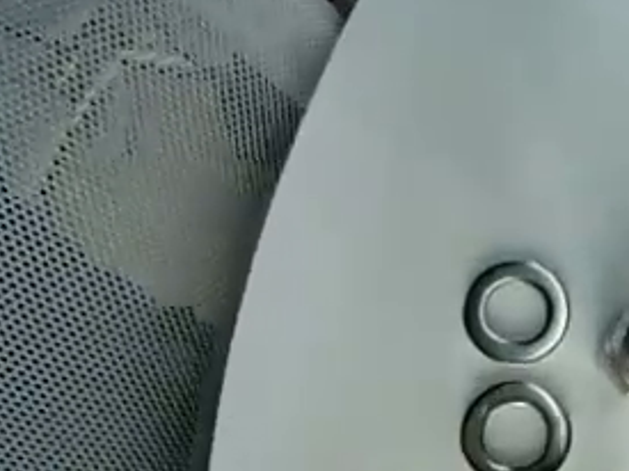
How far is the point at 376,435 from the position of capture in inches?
6.08

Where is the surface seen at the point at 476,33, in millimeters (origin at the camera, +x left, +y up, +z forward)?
(-70, 97, 206)

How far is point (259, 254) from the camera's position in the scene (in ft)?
0.655

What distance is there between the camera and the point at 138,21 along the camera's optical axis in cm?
18.5

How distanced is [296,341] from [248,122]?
11.2 centimetres

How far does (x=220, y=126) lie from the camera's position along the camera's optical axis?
0.735 ft

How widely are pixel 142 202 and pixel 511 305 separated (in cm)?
15.6

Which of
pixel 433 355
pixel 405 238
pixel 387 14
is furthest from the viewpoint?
pixel 387 14

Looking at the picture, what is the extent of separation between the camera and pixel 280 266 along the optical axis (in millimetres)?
194

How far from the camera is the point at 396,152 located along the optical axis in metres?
0.194

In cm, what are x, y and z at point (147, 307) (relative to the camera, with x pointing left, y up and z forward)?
(7.6, -2.9, 20.5)

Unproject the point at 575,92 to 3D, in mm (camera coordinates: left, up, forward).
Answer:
(-105, 63, 175)

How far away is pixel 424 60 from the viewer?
209 millimetres

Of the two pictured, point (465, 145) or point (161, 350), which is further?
point (161, 350)

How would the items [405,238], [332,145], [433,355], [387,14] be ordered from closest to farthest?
[433,355]
[405,238]
[332,145]
[387,14]

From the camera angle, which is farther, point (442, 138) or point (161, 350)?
point (161, 350)

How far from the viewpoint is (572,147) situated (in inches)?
6.54

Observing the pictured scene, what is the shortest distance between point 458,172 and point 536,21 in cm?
9.3

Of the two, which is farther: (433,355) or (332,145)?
(332,145)

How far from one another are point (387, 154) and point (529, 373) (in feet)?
0.339

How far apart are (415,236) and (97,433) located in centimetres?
15.8

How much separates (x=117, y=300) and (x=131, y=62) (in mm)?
97

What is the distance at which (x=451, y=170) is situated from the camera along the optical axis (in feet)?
0.596
